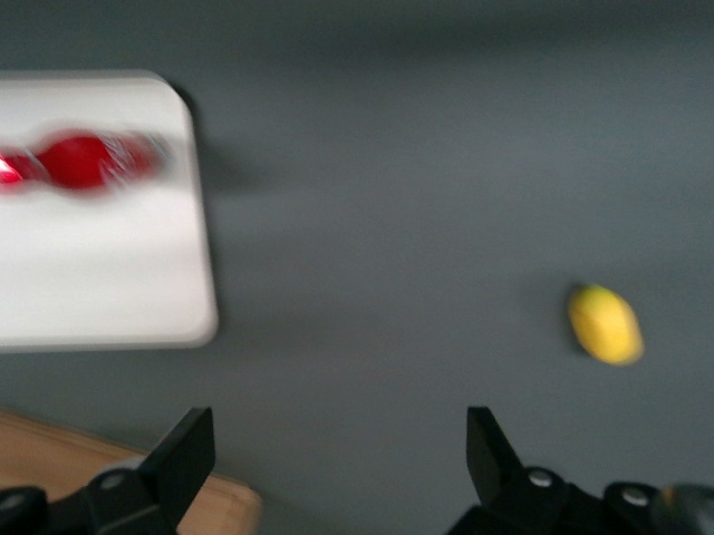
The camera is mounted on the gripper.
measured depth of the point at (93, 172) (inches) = 12.5
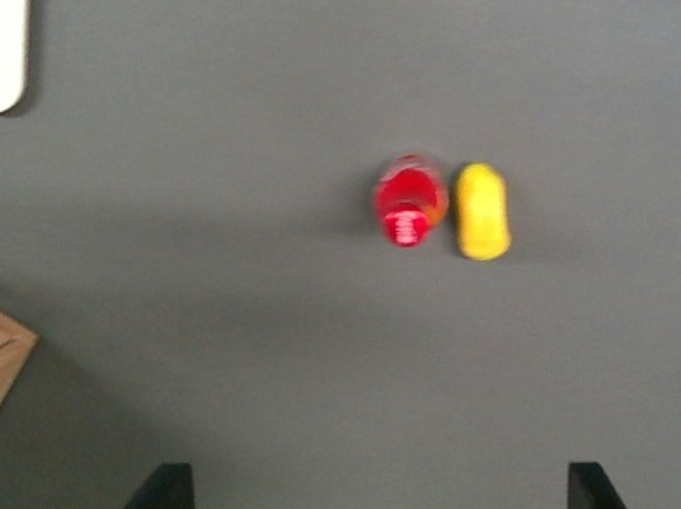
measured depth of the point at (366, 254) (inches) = 23.3
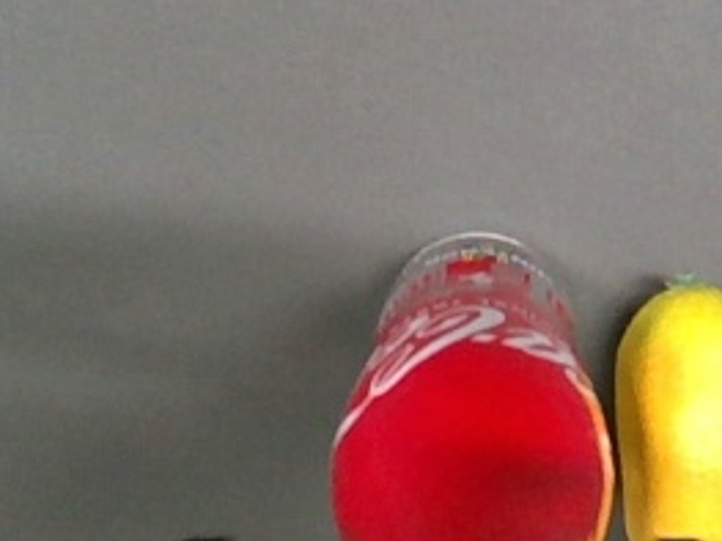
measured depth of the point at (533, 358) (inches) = 7.4
